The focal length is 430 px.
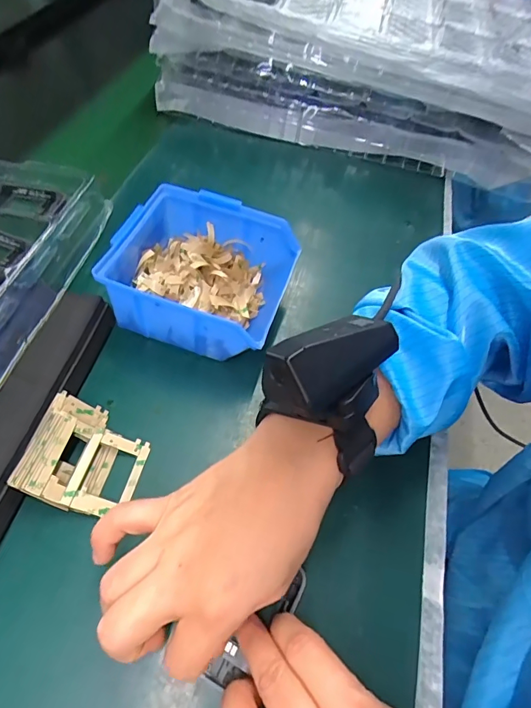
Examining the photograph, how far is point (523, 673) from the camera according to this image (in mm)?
217

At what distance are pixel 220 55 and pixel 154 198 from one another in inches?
9.73

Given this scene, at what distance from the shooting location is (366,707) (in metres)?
0.190

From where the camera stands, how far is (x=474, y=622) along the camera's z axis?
28.3 cm

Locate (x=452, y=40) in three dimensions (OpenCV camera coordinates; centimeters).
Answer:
(19.7, -33.1, 45.5)

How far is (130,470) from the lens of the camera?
0.298m

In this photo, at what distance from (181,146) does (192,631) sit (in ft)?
1.770

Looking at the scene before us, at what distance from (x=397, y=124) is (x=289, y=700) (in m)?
0.580

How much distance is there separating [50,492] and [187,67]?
19.20 inches

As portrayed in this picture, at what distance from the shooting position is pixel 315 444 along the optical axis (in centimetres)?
22.3

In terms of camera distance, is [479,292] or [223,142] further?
[223,142]

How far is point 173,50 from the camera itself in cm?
49.1

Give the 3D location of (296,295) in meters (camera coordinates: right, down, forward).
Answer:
(0.030, -0.056, 0.412)

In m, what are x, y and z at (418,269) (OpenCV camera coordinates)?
(0.102, -0.056, 0.286)

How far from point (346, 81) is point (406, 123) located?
8.9cm

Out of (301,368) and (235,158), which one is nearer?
(301,368)

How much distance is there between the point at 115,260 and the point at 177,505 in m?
0.192

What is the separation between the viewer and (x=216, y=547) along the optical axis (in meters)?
0.206

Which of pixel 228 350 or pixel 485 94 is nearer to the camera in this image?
pixel 228 350

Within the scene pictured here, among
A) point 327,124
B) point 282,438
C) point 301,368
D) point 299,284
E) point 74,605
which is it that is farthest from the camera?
point 327,124

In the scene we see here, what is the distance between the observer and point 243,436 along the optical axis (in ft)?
1.055

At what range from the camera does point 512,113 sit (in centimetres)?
47.2

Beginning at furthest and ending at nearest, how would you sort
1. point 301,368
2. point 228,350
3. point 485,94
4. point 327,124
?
point 327,124, point 485,94, point 228,350, point 301,368
